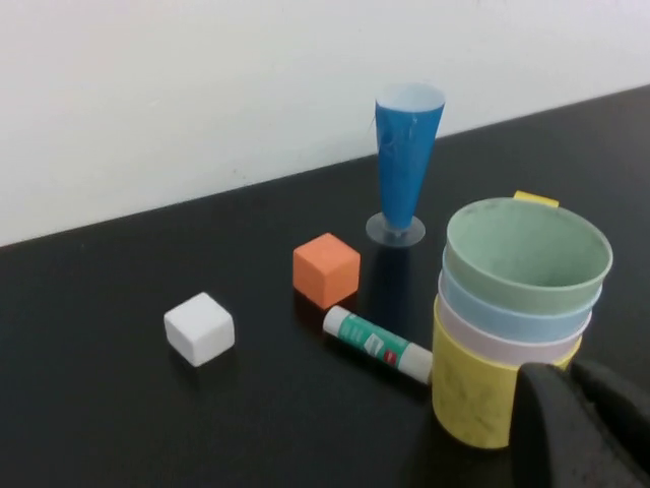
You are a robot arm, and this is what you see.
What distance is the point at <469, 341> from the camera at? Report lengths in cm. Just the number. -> 32.1
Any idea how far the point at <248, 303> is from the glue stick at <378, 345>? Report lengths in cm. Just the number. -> 11.6
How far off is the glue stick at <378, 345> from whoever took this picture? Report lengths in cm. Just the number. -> 41.0
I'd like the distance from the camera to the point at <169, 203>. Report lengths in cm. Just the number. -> 59.8
